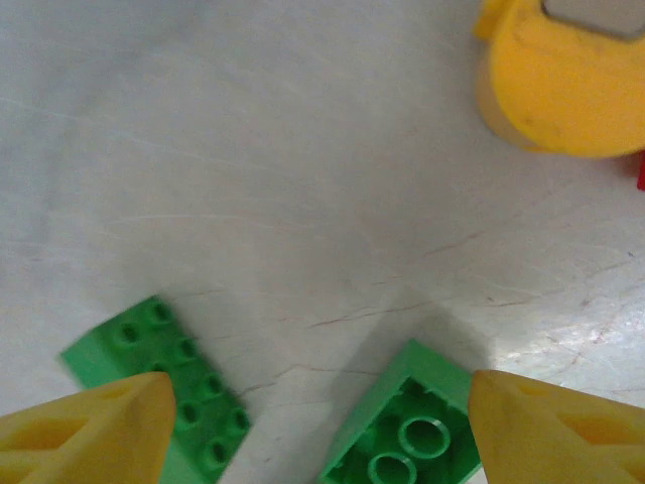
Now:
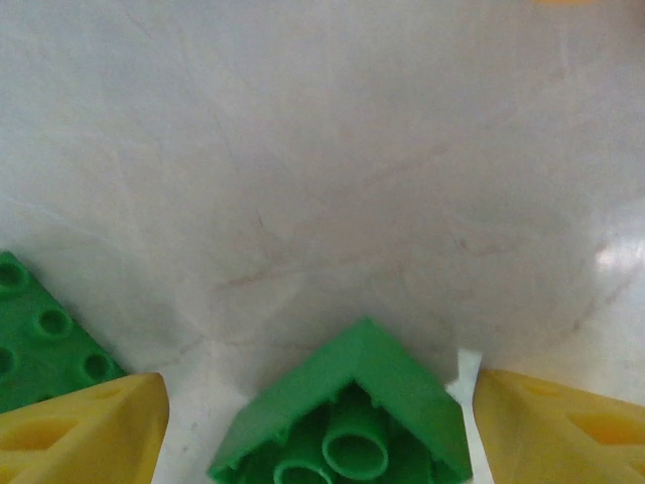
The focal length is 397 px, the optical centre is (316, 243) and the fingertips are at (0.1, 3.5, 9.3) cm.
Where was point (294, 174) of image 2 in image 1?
[374, 249]
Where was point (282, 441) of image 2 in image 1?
[371, 434]
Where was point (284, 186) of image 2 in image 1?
[366, 256]
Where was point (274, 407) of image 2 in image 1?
[360, 412]
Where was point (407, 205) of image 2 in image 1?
[451, 270]
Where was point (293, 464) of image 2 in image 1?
[381, 455]
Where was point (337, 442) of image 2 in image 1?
[410, 428]
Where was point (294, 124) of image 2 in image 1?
[376, 216]
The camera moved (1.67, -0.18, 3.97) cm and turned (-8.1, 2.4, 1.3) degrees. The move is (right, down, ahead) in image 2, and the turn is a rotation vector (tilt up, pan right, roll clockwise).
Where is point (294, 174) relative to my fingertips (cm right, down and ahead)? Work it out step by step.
In image 1: (374, 249)
Lens distortion: small
Corrected for the turn = (374, 249) rotated by (8.1, -2.4, -1.3) degrees = (357, 192)
Disparity in x = 357 - 294 = 63 px
Pixels from centre = 357 - 316 = 41 px
Depth = (focal length · move right - pixels from centre · move ahead) / disparity = (397 · 1.67 - 41 · 3.97) / 63 = (662.99 - 162.77) / 63 = 500.22 / 63 = 7.9 cm
Right of the camera = (x - centre x) · depth / focal length = (294 - 316) · 7.9 / 397 = -0.4 cm
Down from the camera = (y - centre y) · depth / focal length = (174 - 243) · 7.9 / 397 = -1.4 cm
Offset = (right, down, depth) - fingertips = (-0.4, -1.4, 7.9) - (0.1, 3.5, 9.3) = (-0.5, -4.9, -1.4) cm
Between the fingers? no
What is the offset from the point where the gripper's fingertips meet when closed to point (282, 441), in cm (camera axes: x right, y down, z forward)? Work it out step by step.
In image 1: (371, 434)
Lens distortion: small
Corrected for the turn = (371, 434) rotated by (8.1, -2.4, -1.3) degrees = (355, 367)
Disparity in y = 367 - 441 = -74 px
Pixels from centre = 367 - 243 = 124 px
Depth = (focal length · move down - pixels from centre · move ahead) / disparity = (397 · (-0.18) - 124 · 3.97) / (-74) = (-71.46 - 492.28) / (-74) = -563.74 / (-74) = 7.6 cm
Right of the camera = (x - centre x) · depth / focal length = (282 - 316) · 7.6 / 397 = -0.7 cm
Down from the camera = (y - centre y) · depth / focal length = (441 - 243) · 7.6 / 397 = 3.8 cm
Offset = (right, down, depth) - fingertips = (-0.7, 3.8, 7.6) - (0.1, 3.5, 9.3) = (-0.8, 0.3, -1.7) cm
Between the fingers? yes
